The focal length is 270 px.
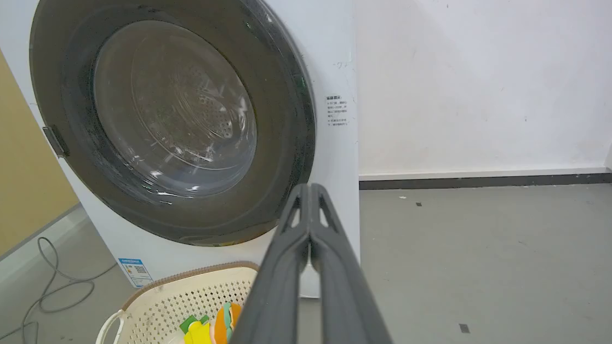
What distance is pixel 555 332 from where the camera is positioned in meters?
0.516

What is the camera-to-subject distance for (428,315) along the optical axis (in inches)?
23.37

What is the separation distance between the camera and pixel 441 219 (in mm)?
871

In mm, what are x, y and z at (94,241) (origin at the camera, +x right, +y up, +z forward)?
(-811, -266, 993)

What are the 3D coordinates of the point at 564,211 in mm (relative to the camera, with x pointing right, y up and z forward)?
(823, -126, 822)

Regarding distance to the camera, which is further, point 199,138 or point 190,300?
point 190,300

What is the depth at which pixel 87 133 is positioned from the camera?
1.577ft

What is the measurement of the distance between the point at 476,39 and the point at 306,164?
0.720 metres

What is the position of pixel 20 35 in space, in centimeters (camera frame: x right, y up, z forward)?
(-48.3, 23.1, 42.2)

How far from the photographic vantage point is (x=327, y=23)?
0.356 m

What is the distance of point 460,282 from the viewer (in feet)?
2.153

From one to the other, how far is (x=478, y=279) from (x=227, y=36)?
0.762 metres

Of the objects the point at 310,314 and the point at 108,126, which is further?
the point at 310,314

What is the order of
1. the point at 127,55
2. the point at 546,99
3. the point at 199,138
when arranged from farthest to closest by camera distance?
the point at 546,99, the point at 199,138, the point at 127,55

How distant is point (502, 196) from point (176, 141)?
3.411 feet

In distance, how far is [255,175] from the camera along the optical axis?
0.461m

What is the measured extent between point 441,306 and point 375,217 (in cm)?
35.7

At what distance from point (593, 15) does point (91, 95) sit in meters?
1.240

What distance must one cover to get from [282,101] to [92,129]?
0.378 meters

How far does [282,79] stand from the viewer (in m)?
0.360

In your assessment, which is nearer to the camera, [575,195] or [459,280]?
[459,280]

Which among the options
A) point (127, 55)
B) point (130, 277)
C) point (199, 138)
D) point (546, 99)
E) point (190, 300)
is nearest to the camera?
point (127, 55)

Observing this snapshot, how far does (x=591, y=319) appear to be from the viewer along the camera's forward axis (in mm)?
524
